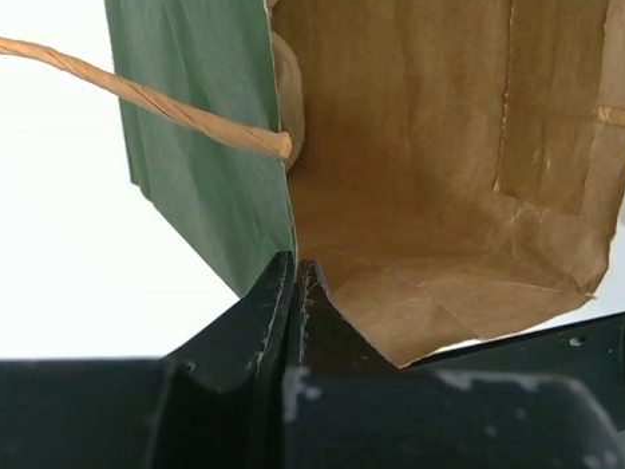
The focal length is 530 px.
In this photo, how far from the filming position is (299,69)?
1.085ft

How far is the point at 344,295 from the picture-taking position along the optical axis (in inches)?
7.65

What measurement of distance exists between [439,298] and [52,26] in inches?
12.85

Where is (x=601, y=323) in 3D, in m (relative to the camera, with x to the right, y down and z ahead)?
(0.290, 0.089, 0.528)

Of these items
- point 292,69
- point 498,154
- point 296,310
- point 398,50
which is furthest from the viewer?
point 292,69

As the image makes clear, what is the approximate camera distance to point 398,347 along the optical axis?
0.176 meters

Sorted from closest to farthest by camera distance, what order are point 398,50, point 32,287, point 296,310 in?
point 296,310
point 398,50
point 32,287

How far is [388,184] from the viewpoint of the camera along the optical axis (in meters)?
0.275

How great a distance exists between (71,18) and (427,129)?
267mm

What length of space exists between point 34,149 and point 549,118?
0.341 metres

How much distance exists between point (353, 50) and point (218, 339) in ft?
0.781

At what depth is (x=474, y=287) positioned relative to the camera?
19.8cm

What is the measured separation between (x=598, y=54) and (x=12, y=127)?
0.366m

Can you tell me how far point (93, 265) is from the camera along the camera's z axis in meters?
0.405

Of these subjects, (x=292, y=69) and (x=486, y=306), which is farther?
(x=292, y=69)

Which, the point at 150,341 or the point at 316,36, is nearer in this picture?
the point at 316,36

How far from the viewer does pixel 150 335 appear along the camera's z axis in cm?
43.0

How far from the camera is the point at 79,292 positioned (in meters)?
0.409

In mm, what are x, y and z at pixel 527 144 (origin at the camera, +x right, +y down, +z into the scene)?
(85, -36, 205)

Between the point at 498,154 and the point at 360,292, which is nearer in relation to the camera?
the point at 360,292

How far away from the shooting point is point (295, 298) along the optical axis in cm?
10.9

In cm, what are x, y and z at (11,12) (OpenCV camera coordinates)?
(-20.6, -15.1, 34.9)

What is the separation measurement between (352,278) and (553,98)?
0.101 m
